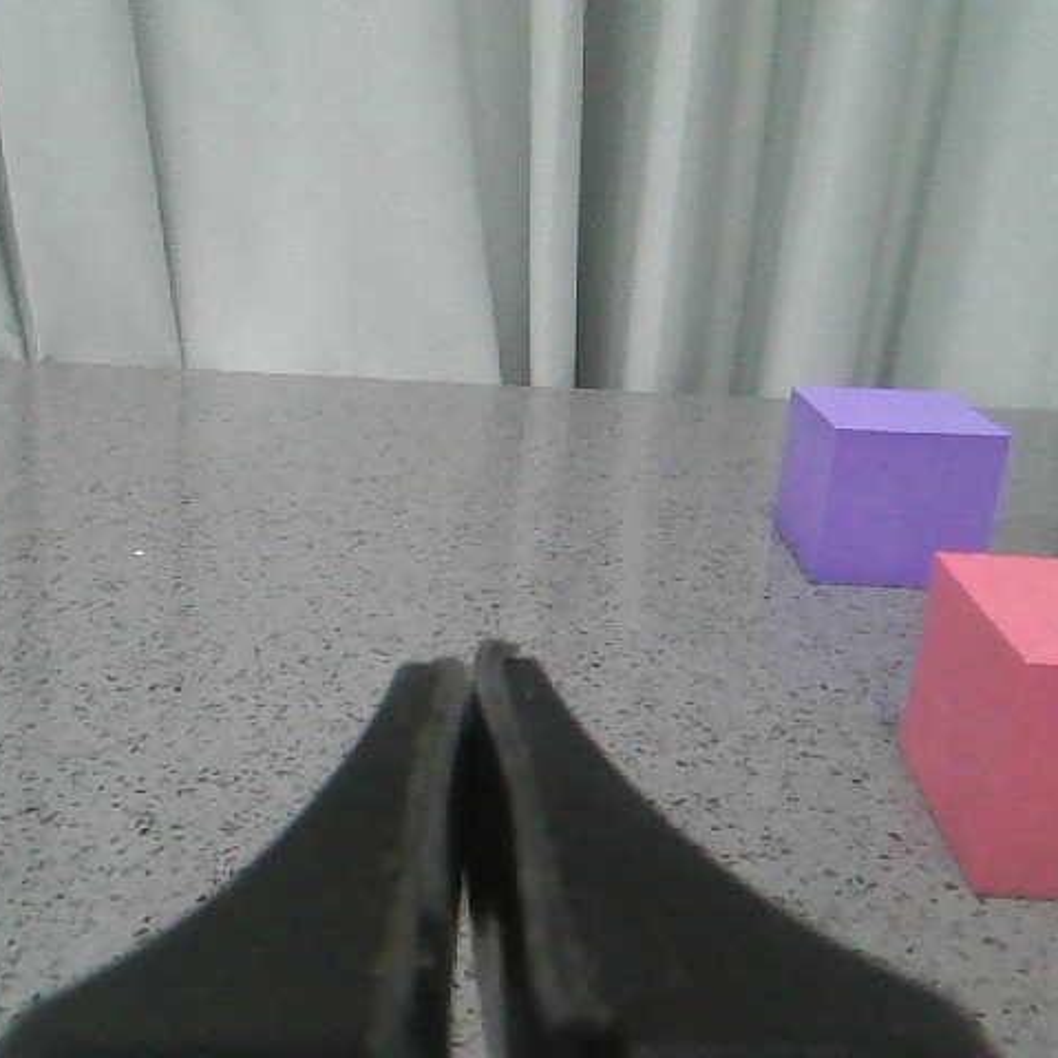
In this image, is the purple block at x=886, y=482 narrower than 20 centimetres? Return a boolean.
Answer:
true
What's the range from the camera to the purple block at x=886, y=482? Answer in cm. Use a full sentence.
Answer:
The range from the camera to the purple block at x=886, y=482 is 38.4 centimetres.
